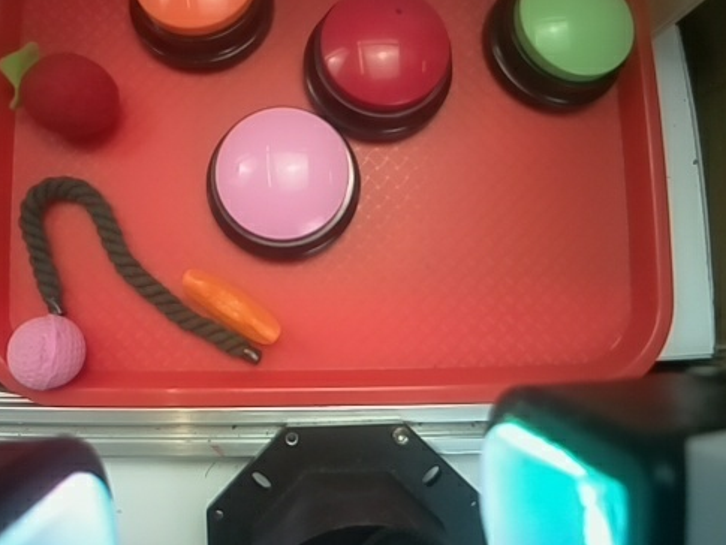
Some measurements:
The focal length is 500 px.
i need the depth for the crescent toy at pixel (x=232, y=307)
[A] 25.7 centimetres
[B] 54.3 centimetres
[A] 25.7 centimetres
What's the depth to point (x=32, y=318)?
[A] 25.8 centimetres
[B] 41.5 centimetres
[A] 25.8 centimetres
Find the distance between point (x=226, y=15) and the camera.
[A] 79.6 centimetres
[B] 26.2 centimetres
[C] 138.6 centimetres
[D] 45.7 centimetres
[B] 26.2 centimetres
